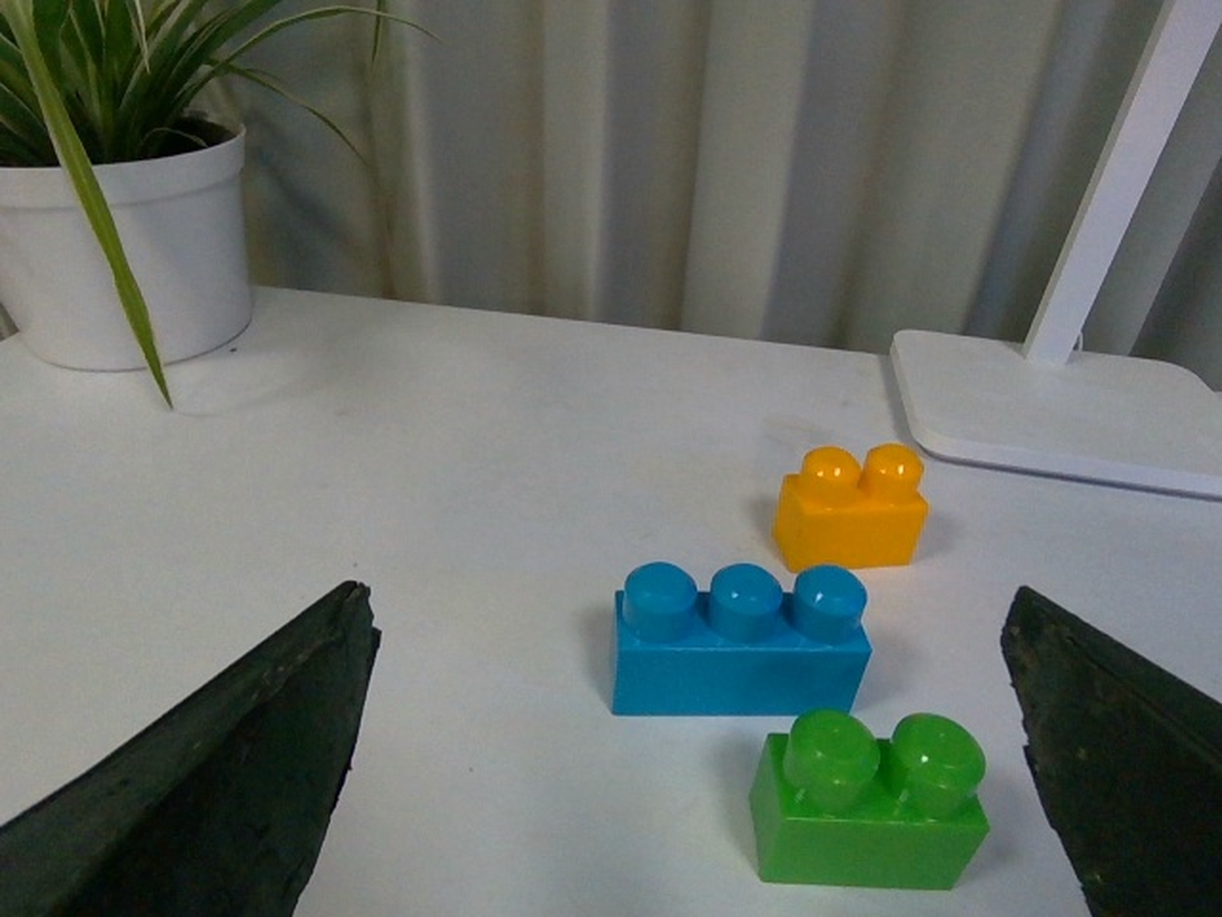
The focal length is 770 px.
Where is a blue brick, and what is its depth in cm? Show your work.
Location: (745, 648)
Opposite edges: (615, 638), (867, 638)
Span in the image = 867 - 615 = 252 px
Physical span ≈ 9.4 cm
Distance = focal length · physical span / span in the image = 770 · 9.4 / 252 = 28.7 cm
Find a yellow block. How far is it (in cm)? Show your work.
Location: (846, 514)
Opposite edges: (778, 511), (927, 503)
Span in the image = √((927 - 778)² + (511 - 503)²) = 149 px
Physical span ≈ 7.0 cm
Distance = focal length · physical span / span in the image = 770 · 7.0 / 149 = 36.2 cm
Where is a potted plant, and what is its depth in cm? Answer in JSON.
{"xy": [104, 77], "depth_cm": 44.8}
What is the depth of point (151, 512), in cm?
38.8
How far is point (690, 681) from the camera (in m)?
0.29
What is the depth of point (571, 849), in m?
0.25
